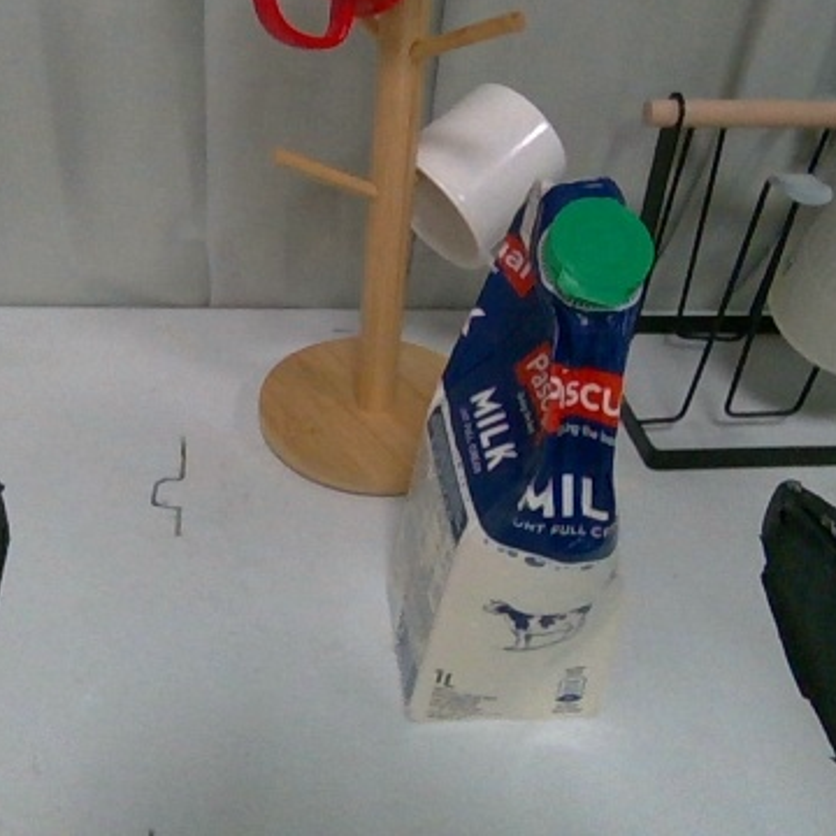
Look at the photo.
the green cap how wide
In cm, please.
Approximately 2.8 cm.

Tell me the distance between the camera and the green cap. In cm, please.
Approximately 25.7 cm.

